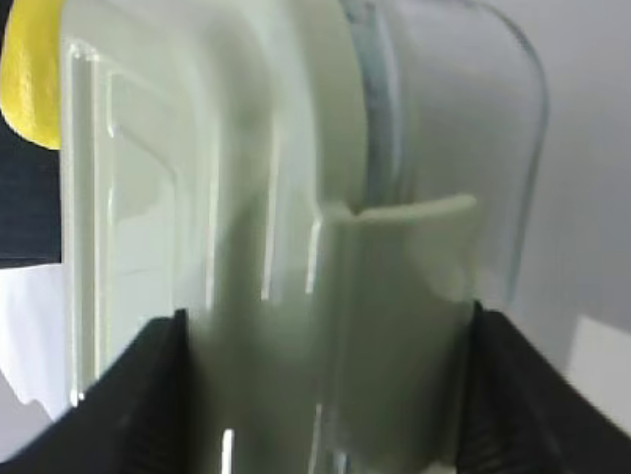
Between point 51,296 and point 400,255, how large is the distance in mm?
374

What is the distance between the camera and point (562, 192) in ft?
0.42

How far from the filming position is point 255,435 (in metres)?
0.10

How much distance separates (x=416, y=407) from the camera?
0.334ft

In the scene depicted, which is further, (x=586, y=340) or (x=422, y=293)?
(x=586, y=340)

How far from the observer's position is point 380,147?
94 mm

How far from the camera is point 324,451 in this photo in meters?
0.10

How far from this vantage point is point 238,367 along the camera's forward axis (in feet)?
0.33

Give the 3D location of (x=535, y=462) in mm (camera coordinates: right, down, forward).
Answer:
(22, 23, 80)

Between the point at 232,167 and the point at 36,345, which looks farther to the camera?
the point at 36,345

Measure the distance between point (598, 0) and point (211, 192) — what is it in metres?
0.07

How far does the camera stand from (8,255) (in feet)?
1.22

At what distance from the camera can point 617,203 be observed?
0.397 feet

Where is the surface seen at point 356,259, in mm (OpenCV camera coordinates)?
(5, 3, 89)

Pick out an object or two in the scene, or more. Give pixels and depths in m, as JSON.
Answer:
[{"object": "lunch box", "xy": [249, 162], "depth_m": 0.093}]

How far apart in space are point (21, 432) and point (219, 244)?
130.2 cm

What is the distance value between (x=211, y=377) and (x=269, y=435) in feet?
0.04

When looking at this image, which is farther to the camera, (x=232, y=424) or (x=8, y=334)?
(x=8, y=334)
